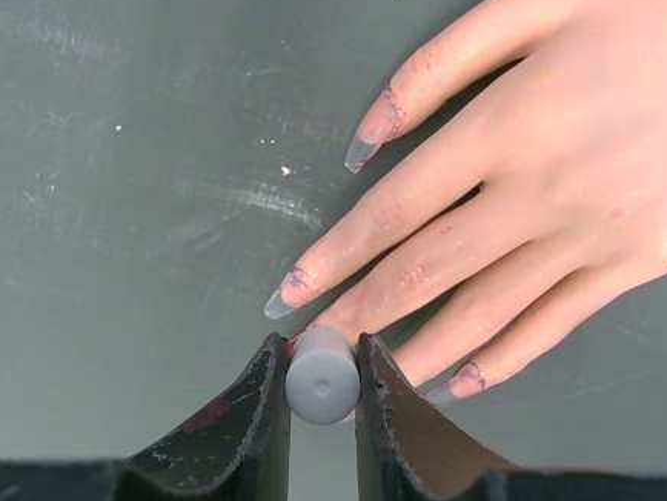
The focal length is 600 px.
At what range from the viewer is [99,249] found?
0.202 meters

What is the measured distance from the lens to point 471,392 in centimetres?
17.7

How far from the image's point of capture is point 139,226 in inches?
7.83

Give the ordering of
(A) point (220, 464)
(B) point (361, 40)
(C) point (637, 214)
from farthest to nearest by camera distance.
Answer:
1. (B) point (361, 40)
2. (C) point (637, 214)
3. (A) point (220, 464)

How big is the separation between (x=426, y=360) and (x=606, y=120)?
0.263ft

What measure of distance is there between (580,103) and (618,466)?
0.128 metres

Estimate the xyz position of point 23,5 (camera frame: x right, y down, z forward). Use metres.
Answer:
(-0.096, -0.076, 0.189)

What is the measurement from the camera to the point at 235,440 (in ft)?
0.278

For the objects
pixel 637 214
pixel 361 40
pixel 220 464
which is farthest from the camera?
pixel 361 40

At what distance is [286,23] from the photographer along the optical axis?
18.3 cm

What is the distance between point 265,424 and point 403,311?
8.7 cm

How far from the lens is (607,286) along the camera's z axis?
6.31 inches

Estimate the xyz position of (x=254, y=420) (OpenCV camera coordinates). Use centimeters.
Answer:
(-1.2, 2.6, 9.3)

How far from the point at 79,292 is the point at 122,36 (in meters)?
0.085

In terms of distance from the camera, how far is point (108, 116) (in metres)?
0.193

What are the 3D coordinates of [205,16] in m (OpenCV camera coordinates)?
(-0.039, -0.071, 0.185)

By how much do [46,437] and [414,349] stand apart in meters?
0.139

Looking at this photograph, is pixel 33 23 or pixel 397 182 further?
pixel 33 23

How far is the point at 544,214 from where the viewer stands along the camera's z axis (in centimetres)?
15.2

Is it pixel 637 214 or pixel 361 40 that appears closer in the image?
pixel 637 214

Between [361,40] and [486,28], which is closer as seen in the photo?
[486,28]

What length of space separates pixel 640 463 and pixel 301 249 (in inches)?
5.33

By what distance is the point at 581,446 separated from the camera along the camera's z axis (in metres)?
0.200
